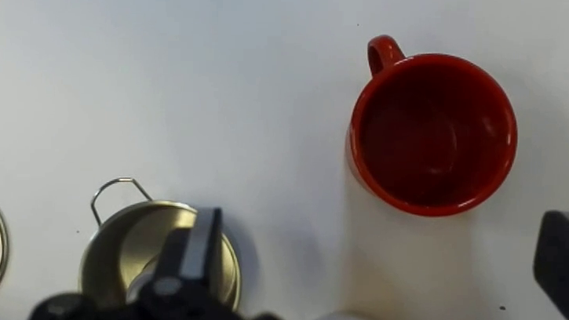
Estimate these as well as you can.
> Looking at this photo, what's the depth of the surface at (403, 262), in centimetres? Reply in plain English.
Roughly 40.1 centimeters.
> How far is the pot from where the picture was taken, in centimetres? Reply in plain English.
Around 36.8 centimeters.
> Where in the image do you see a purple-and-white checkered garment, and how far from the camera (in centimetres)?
I can't spot any purple-and-white checkered garment.
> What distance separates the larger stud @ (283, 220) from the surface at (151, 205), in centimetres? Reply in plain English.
No larger stud in view, so I can't say.
